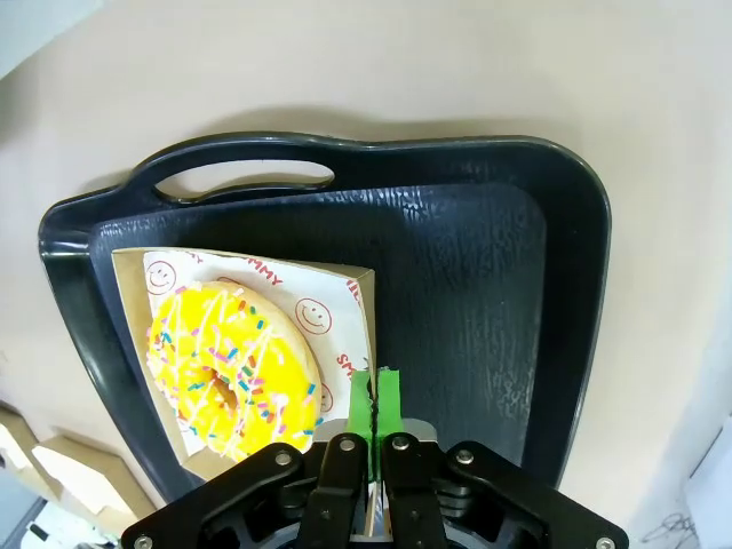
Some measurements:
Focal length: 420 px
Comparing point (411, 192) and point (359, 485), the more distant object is point (411, 192).
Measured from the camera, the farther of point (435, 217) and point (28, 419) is point (28, 419).
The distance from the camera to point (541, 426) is 19.0 centimeters.
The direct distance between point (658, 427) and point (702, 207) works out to 13.1 centimeters.
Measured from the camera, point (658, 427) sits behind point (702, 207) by 5.3 centimeters.
